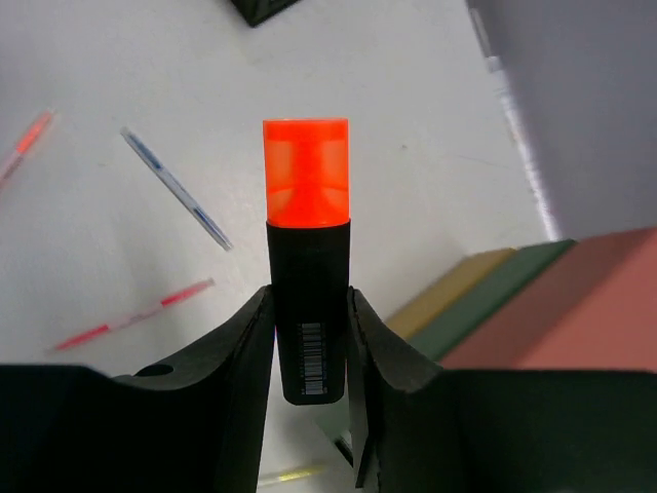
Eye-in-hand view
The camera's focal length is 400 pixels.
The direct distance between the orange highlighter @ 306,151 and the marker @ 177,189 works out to 0.32m.
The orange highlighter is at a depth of 0.12m.
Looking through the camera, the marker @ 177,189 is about 0.40m away.
